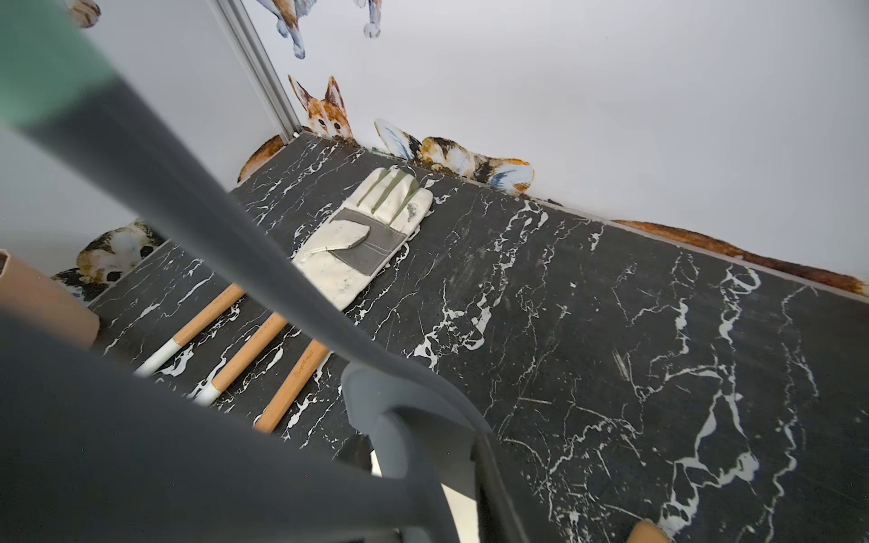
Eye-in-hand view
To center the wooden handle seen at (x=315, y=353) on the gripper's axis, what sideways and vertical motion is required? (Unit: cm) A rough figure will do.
Move the gripper 11 cm left and 12 cm down.

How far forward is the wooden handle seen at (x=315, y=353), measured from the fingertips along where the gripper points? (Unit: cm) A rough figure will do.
19 cm or so.

